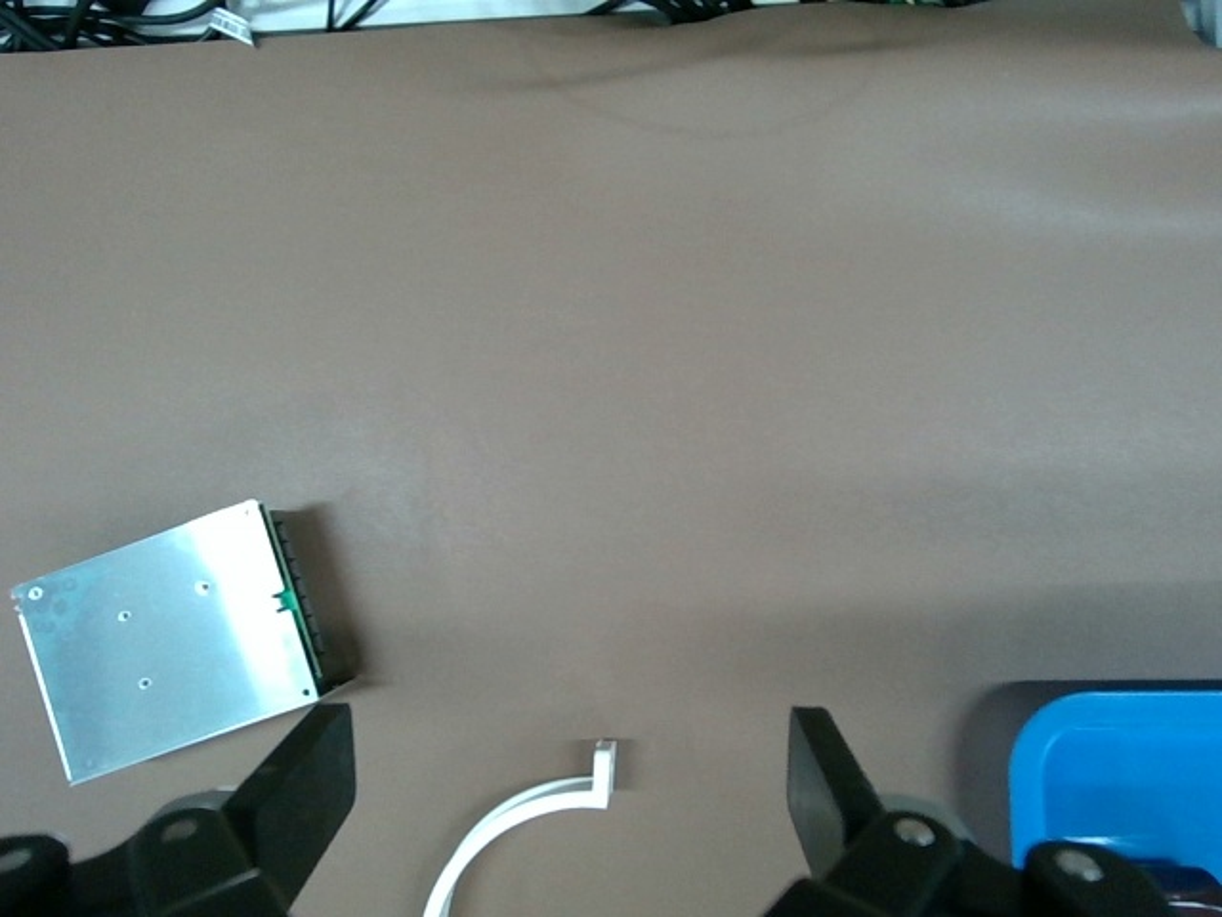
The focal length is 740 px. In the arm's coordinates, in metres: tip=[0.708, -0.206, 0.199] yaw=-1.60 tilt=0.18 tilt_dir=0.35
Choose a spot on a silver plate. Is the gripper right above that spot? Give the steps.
Silver plate: pixel (163, 640)
Going straight down, the gripper lands at: (625, 623)
Gap right in the image ≈ -0.214 m
Gap up in the image ≈ -0.002 m
Image right, in the arm's axes = (cos(yaw), sin(yaw)) = (cos(-1.60), sin(-1.60)) = (-0.029, -1.000)
Image up, in the arm's axes = (-sin(yaw), cos(yaw)) = (1.000, -0.029)
Move = gap right · image right + gap up · image up = -0.214 · (-0.029, -1.000) + (-0.002) · (1.000, -0.029) = (0.004, 0.214) m
Target = tip + move = (0.708, -0.206) + (0.004, 0.214) = (0.712, 0.008) m
Length of the move = √(0.004² + 0.214²) = 0.214 m
Lined up (within 0.02 m)? 0.214 ≥ 0.02, so no
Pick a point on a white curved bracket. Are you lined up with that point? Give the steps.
White curved bracket: pixel (579, 791)
Going straight down, the gripper lands at: (625, 623)
Gap right in the image ≈ -0.021 m
Gap up in the image ≈ -0.075 m
Image right, in the arm's axes = (cos(yaw), sin(yaw)) = (cos(-1.60), sin(-1.60)) = (-0.029, -1.000)
Image up, in the arm's axes = (-sin(yaw), cos(yaw)) = (1.000, -0.029)
Move = gap right · image right + gap up · image up = -0.021 · (-0.029, -1.000) + (-0.075) · (1.000, -0.029) = (-0.074, 0.023) m
Target = tip + move = (0.708, -0.206) + (-0.074, 0.023) = (0.634, -0.183) m
Length of the move = √((-0.074)² + 0.023²) = 0.077 m
Lined up (within 0.02 m)? 0.077 ≥ 0.02, so no
